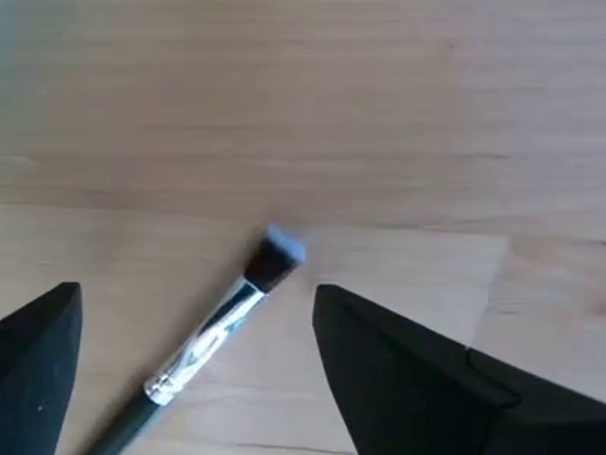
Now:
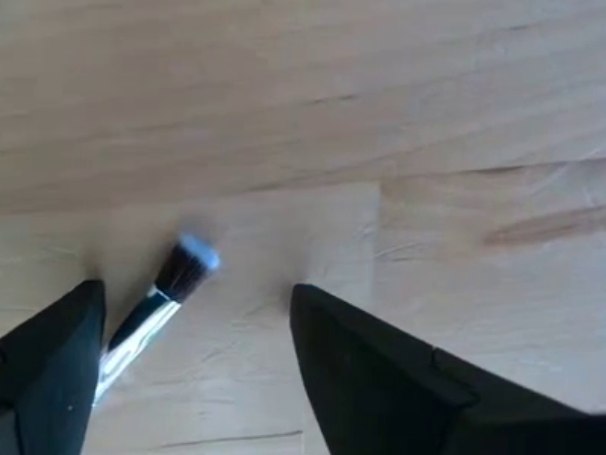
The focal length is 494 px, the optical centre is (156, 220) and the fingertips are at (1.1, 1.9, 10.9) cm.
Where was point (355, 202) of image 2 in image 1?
[480, 252]
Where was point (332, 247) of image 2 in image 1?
[447, 291]
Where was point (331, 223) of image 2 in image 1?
[451, 268]
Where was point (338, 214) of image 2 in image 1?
[461, 261]
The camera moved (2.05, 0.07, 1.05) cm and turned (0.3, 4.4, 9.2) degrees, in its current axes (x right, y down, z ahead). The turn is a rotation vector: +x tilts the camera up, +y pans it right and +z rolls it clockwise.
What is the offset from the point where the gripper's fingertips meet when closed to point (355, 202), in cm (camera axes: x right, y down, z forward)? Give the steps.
Match in image 1: (480, 252)
Lens distortion: small
Without the rotation = (480, 252) rotated by (-0.3, -4.4, -9.2) degrees = (429, 206)
Parallax in x = 429 − 355 = 74 px
Pixels from centre = 429 − 156 = 273 px
Depth = (focal length × move right − pixels from centre × move ahead) ÷ parallax = (494 × 2.05 − 273 × 1.05) ÷ 74 = (1012.7 − 286.65) ÷ 74 = 726.05 ÷ 74 = 9.8 cm
Right of the camera = (x − centre x) × depth ÷ focal length = (355 − 156) × 9.8 ÷ 494 = 3.9 cm
Down from the camera = (y − centre y) × depth ÷ focal length = (202 − 220) × 9.8 ÷ 494 = -0.4 cm
Offset = (right, down, depth) − fingertips = (3.9, -0.4, 9.8) − (1.1, 1.9, 10.9) = (2.8, -2.3, -1.1) cm
Is that point where the fingertips would close? no
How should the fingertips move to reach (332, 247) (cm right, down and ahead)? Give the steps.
Match in image 1: (447, 291)
Lens distortion: small
Without the rotation = (447, 291) rotated by (-0.3, -4.4, -9.2) degrees = (406, 248)
Parallax in x = 406 − 332 = 74 px
Pixels from centre = 406 − 156 = 250 px
Depth = (focal length × move right − pixels from centre × move ahead) ÷ parallax = (494 × 2.05 − 250 × 1.05) ÷ 74 = (1012.7 − 262.5) ÷ 74 = 750.2 ÷ 74 = 10.1 cm
Right of the camera = (x − centre x) × depth ÷ focal length = (332 − 156) × 10.1 ÷ 494 = 3.6 cm
Down from the camera = (y − centre y) × depth ÷ focal length = (247 − 220) × 10.1 ÷ 494 = 0.6 cm
Offset = (right, down, depth) − fingertips = (3.6, 0.6, 10.1) − (1.1, 1.9, 10.9) = (2.5, -1.3, -0.8) cm
Is that point where the fingertips would close? maybe
